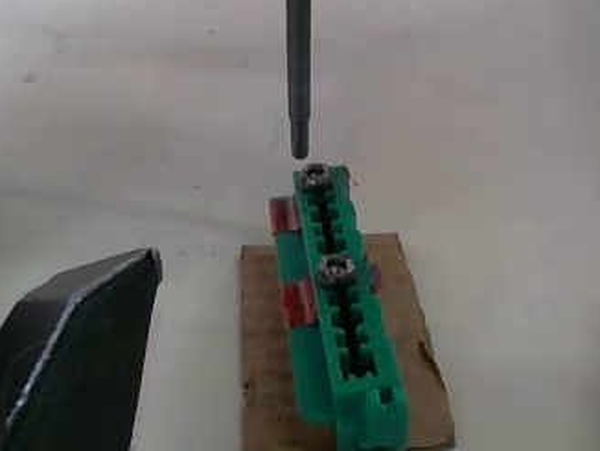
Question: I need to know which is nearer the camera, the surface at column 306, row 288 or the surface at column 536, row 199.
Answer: the surface at column 306, row 288

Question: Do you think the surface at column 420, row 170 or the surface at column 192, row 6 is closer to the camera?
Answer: the surface at column 420, row 170

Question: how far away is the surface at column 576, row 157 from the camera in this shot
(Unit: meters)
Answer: about 0.134 m

